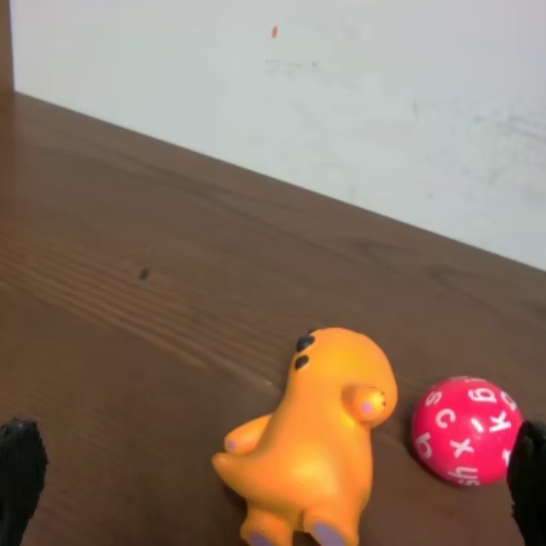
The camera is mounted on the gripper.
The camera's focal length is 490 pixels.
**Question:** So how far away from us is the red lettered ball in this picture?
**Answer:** roughly 28.2 cm

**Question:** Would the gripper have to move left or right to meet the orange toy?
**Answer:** right

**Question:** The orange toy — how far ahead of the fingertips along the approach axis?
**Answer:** roughly 9.1 cm

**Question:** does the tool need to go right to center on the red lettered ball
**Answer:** yep

